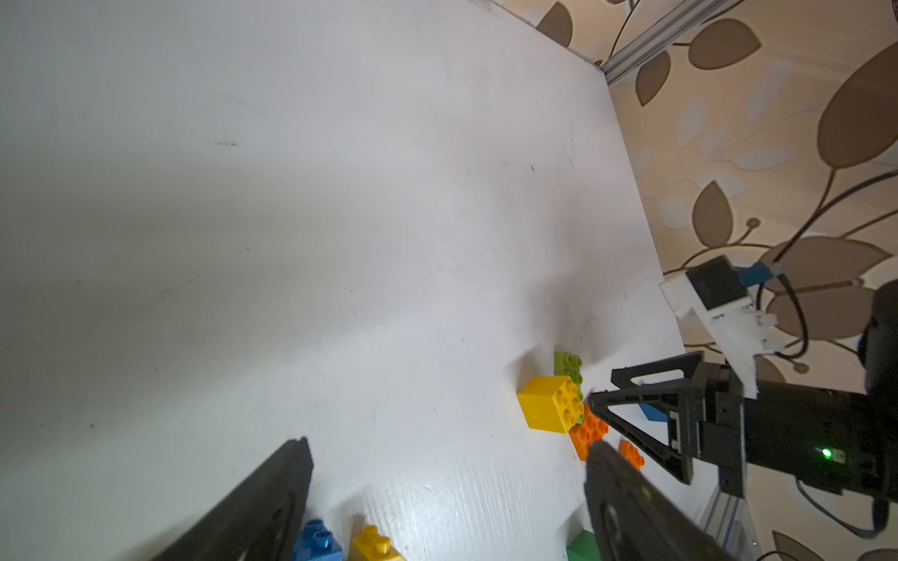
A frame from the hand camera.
To grasp the blue brick seen at (316, 544), the jaws have to slide left.
The gripper's remaining advance to be level with the blue brick seen at (316, 544) is 16 mm.
